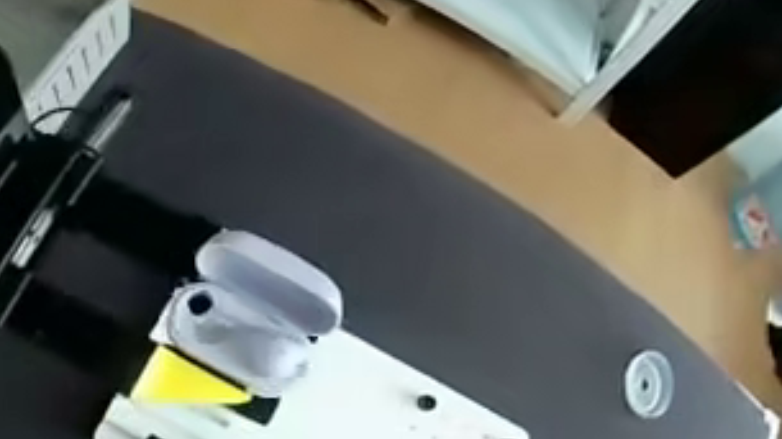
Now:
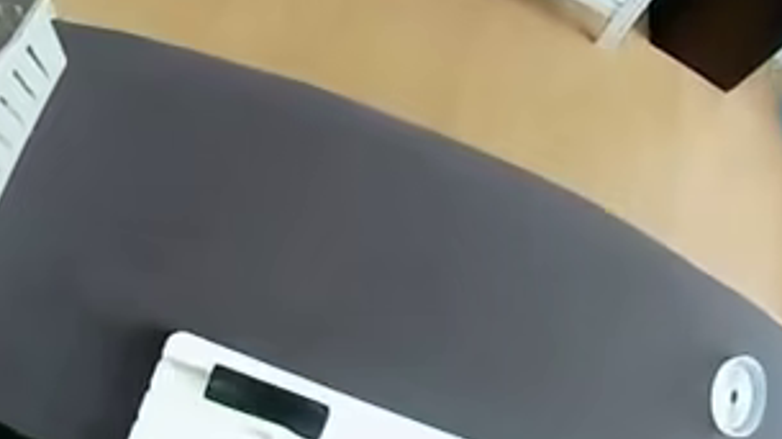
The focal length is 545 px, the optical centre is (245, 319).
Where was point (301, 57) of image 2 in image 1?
hidden
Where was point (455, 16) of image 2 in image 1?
[432, 76]
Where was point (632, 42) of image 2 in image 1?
[591, 121]
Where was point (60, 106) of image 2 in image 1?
[110, 79]
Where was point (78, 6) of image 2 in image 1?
hidden
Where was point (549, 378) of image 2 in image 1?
[491, 339]
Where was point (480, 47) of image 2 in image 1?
[451, 107]
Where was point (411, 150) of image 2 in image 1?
[397, 151]
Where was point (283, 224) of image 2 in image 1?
[292, 190]
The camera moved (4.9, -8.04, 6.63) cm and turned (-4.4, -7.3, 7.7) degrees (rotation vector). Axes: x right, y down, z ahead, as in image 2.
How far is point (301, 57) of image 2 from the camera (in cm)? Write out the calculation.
Same point in image 1: hidden, so can't triangulate
Depth ≈ 118.1 cm
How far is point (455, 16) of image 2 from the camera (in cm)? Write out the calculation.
Same point in image 1: (432, 76)
Lens distortion: too large to triangulate
Depth ≈ 114.8 cm
